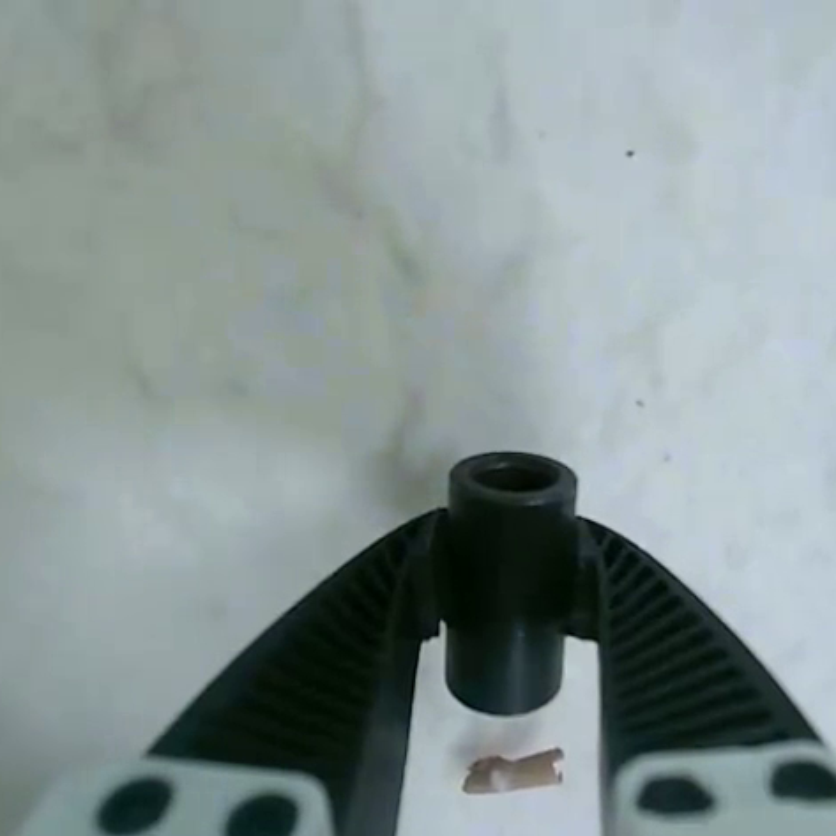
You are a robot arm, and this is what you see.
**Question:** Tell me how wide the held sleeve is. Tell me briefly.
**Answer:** Looks like 0.7 in.

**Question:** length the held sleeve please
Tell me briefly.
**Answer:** About 1.6 in.

